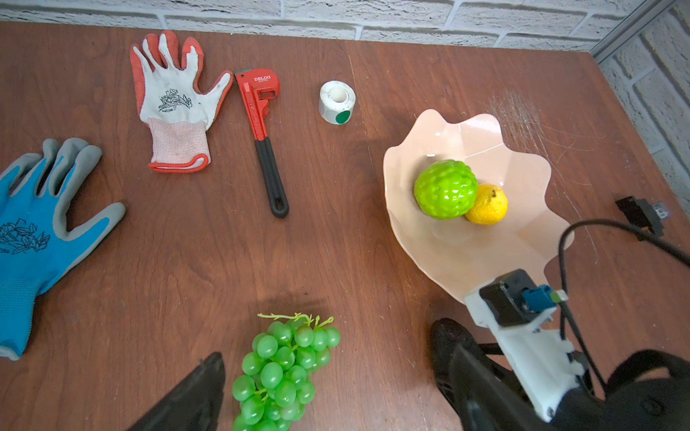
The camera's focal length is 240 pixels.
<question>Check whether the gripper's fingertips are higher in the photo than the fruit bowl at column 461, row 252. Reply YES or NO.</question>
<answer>NO.</answer>
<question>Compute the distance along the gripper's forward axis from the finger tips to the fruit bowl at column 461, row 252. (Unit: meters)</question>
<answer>About 0.221 m.</answer>
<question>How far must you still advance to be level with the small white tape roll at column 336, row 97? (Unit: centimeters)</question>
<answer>About 34.4 cm.</answer>
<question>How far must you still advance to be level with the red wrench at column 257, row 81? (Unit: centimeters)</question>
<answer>About 34.0 cm.</answer>
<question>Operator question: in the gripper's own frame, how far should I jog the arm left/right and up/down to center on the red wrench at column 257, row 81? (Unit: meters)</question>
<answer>Left 0.113 m, up 0.103 m.</answer>
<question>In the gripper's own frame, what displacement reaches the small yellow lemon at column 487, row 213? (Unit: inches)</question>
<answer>Right 7.9 in, down 1.8 in, forward 9.1 in.</answer>
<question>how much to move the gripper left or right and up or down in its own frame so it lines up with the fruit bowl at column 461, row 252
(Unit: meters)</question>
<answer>Right 0.173 m, down 0.096 m.</answer>
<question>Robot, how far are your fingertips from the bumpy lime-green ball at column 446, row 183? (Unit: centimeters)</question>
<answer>About 25.3 cm.</answer>
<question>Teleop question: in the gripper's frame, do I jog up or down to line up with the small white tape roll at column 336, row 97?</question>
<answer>Up.</answer>
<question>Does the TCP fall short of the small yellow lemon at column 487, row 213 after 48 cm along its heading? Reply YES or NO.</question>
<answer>NO.</answer>
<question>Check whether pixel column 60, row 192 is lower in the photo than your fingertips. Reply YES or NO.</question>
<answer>NO.</answer>
